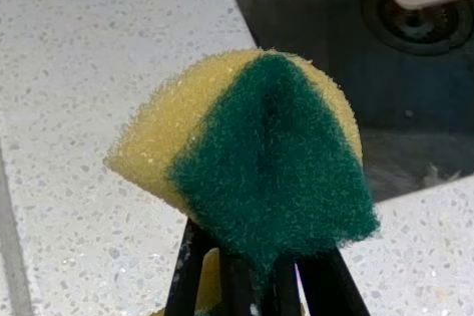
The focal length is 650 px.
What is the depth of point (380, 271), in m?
0.312
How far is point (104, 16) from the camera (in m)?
0.399
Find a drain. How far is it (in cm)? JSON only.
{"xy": [430, 30], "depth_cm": 67.6}
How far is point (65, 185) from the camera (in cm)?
34.1
